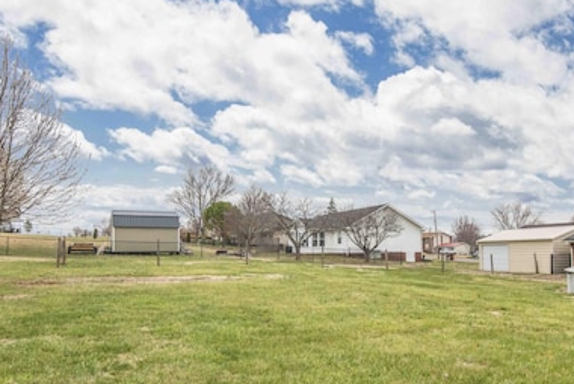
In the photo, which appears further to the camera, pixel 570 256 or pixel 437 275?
pixel 570 256

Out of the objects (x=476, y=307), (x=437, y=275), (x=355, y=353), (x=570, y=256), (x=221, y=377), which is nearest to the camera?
(x=221, y=377)

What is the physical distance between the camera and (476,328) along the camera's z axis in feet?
22.3

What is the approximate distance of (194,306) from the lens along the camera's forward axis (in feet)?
30.1

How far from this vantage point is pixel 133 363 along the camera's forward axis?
16.3 feet

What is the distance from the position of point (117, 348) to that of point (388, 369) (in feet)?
11.5

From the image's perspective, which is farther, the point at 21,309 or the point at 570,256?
the point at 570,256

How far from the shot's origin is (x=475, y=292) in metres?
13.1

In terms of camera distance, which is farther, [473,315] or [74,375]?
[473,315]

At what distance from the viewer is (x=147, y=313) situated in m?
8.25

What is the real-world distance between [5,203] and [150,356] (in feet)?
33.5

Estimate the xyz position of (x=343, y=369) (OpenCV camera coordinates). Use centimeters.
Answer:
(63, 197, 466)

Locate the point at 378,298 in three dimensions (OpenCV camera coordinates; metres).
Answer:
(2.30, 2.70, 10.67)

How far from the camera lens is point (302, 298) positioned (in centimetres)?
1048

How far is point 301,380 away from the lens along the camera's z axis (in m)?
4.31

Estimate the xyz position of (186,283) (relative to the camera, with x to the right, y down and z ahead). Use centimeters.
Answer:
(-317, 297, 1392)

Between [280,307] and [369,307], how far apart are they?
6.22 ft

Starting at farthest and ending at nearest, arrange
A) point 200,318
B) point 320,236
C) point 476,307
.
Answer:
point 320,236 → point 476,307 → point 200,318

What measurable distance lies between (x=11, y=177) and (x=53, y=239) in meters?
34.6

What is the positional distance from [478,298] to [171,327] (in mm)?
8337

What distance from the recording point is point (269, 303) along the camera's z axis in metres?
9.72

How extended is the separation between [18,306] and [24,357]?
4492mm

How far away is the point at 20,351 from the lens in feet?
17.9
